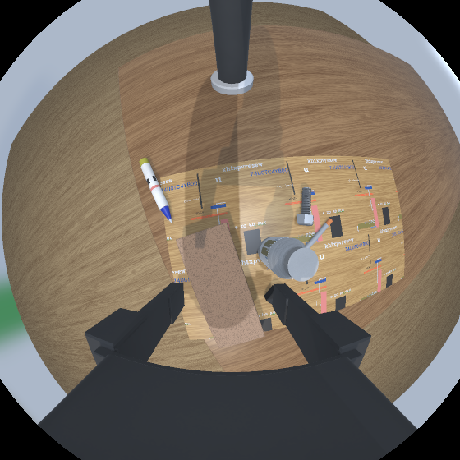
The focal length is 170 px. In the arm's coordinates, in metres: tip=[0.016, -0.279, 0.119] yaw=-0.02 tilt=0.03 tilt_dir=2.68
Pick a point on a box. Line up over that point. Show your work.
Box: at (220, 285)
Spot straight below the gripper: (230, 276)
Gap right in the picture ≈ -0.014 m
Gap up in the picture ≈ -0.012 m
Picture right, in the arm's axes = (cos(yaw), sin(yaw)) = (cos(-0.02), sin(-0.02)) = (1.000, -0.020)
Picture up, in the arm's axes = (-sin(yaw), cos(yaw)) = (0.020, 1.000)
Move = gap right × picture right + gap up × picture up = -0.014 × (1.000, -0.020) + (-0.012) × (0.020, 1.000) = (-0.014, -0.012) m
Target = tip + move = (0.016, -0.279) + (-0.014, -0.012) = (0.002, -0.291) m
Distance to move = √((-0.014)² + (-0.012)²) = 0.018 m
Lined up already (within 0.02 m)? 0.018 < 0.02, so yes
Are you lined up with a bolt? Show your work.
Bolt: at (305, 209)
Spot straight below the gripper: (230, 276)
Gap right in the picture ≈ 0.116 m
Gap up in the picture ≈ 0.100 m
Picture right, in the arm's axes = (cos(yaw), sin(yaw)) = (cos(-0.02), sin(-0.02)) = (1.000, -0.020)
Picture up, in the arm's axes = (-sin(yaw), cos(yaw)) = (0.020, 1.000)
Move = gap right × picture right + gap up × picture up = 0.116 × (1.000, -0.020) + 0.100 × (0.020, 1.000) = (0.118, 0.098) m
Target = tip + move = (0.016, -0.279) + (0.118, 0.098) = (0.134, -0.181) m
Distance to move = √(0.118² + 0.098²) = 0.153 m
Lined up (within 0.02 m)? 0.153 ≥ 0.02, so no
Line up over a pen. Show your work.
Pen: at (319, 233)
Spot straight below the gripper: (230, 276)
Gap right in the picture ≈ 0.144 m
Gap up in the picture ≈ 0.062 m
Picture right, in the arm's axes = (cos(yaw), sin(yaw)) = (cos(-0.02), sin(-0.02)) = (1.000, -0.020)
Picture up, in the arm's axes = (-sin(yaw), cos(yaw)) = (0.020, 1.000)
Move = gap right × picture right + gap up × picture up = 0.144 × (1.000, -0.020) + 0.062 × (0.020, 1.000) = (0.145, 0.059) m
Target = tip + move = (0.016, -0.279) + (0.145, 0.059) = (0.161, -0.220) m
Distance to move = √(0.145² + 0.059²) = 0.157 m
Lined up already (within 0.02 m)? 0.157 ≥ 0.02, so no
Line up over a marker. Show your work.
Marker: at (155, 188)
Spot straight below the gripper: (230, 276)
Gap right in the picture ≈ -0.123 m
Gap up in the picture ≈ 0.131 m
Picture right, in the arm's axes = (cos(yaw), sin(yaw)) = (cos(-0.02), sin(-0.02)) = (1.000, -0.020)
Picture up, in the arm's axes = (-sin(yaw), cos(yaw)) = (0.020, 1.000)
Move = gap right × picture right + gap up × picture up = -0.123 × (1.000, -0.020) + 0.131 × (0.020, 1.000) = (-0.120, 0.133) m
Target = tip + move = (0.016, -0.279) + (-0.120, 0.133) = (-0.104, -0.146) m
Distance to move = √((-0.120)² + 0.133²) = 0.179 m
Lined up already (within 0.02 m)? 0.179 ≥ 0.02, so no
